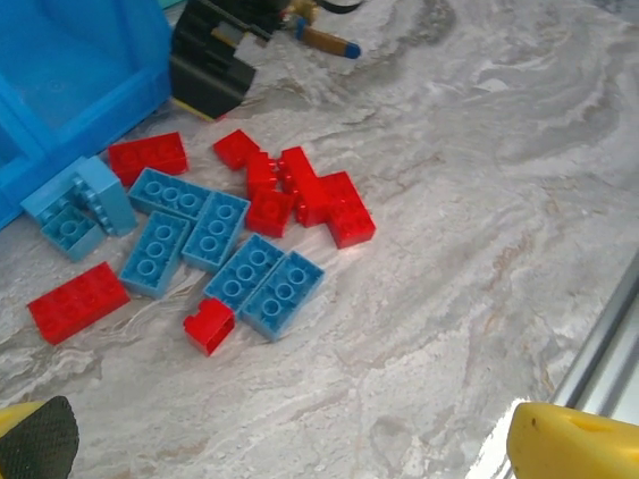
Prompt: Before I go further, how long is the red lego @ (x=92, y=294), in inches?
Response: 2.5 inches

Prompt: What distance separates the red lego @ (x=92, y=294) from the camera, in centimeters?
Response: 32.5 centimeters

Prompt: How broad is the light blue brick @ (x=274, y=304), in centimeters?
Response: 3.4 centimeters

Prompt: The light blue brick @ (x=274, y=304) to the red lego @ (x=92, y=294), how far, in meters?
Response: 0.133 meters

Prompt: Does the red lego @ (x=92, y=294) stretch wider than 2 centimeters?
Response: yes

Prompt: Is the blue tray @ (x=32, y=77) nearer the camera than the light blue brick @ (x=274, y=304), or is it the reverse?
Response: the light blue brick

